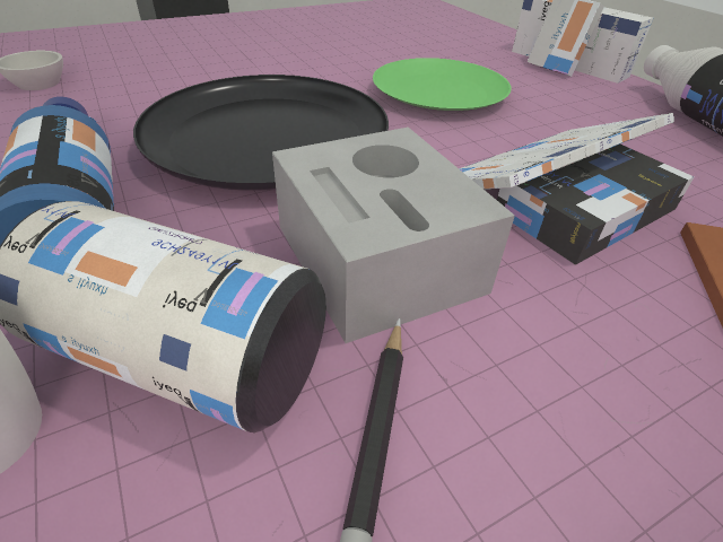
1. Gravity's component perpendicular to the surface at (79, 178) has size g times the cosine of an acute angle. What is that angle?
approximately 42 deg
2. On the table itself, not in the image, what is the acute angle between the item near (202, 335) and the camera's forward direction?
approximately 70 deg
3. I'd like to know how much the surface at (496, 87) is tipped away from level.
approximately 25 deg
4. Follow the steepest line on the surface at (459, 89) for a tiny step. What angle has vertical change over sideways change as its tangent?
approximately 0 deg
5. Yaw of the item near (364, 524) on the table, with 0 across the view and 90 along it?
approximately 78 deg
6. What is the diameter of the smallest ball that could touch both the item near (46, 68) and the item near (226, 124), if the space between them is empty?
approximately 13.8 centimetres
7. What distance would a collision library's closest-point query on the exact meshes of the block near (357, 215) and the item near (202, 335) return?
approximately 1.0 centimetres
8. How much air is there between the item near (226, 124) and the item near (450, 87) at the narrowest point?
approximately 2.8 centimetres
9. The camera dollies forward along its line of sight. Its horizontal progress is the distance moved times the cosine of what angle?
approximately 42 deg
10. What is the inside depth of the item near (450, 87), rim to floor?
approximately 1.0 centimetres
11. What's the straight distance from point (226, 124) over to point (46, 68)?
approximately 19.7 centimetres
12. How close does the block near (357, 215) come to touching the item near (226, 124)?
approximately 2.0 centimetres
